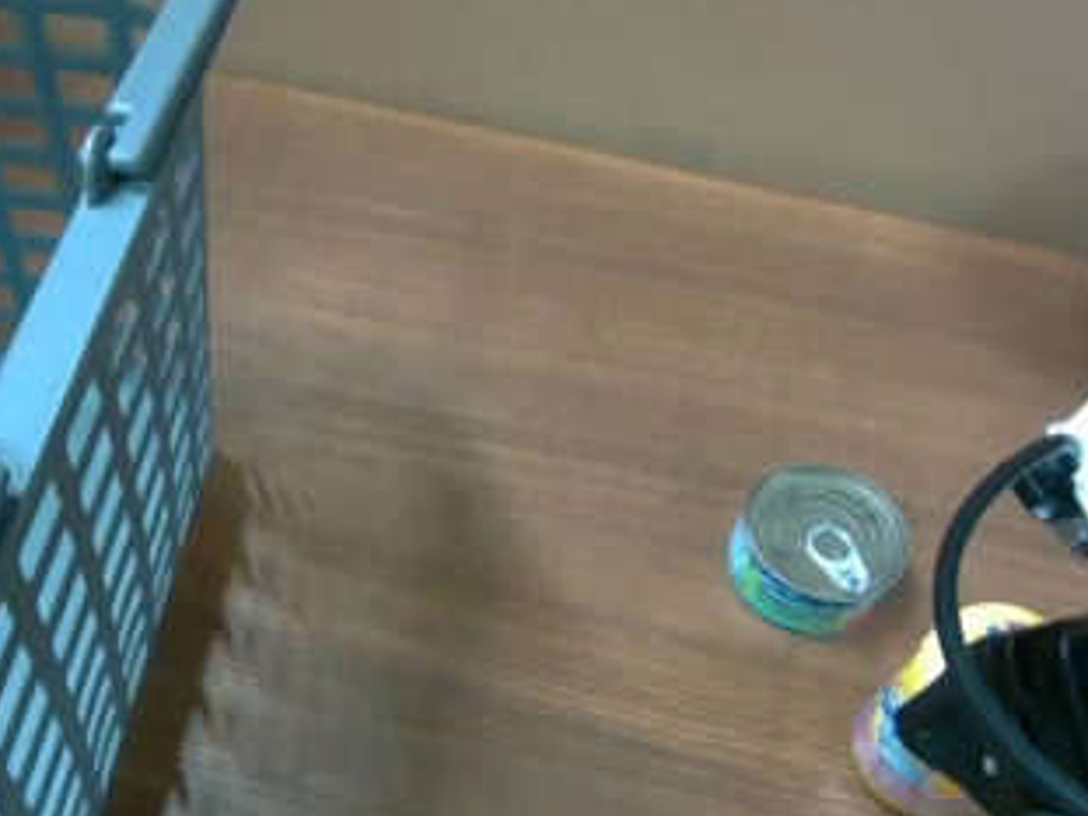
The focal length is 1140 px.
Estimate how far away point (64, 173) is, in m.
0.468
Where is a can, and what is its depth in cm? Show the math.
Position in the image: (820, 541)
Opposite edges: (780, 626), (855, 475)
Size in the image = sqrt((855 - 780)^2 + (626 - 475)^2) = 169 px
Physical size ≈ 8.0 cm
Distance = focal length * physical size / size in the image = 1140 * 8.0 / 169 = 54.0 cm
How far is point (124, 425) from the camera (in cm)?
34.4
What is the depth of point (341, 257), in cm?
65.7
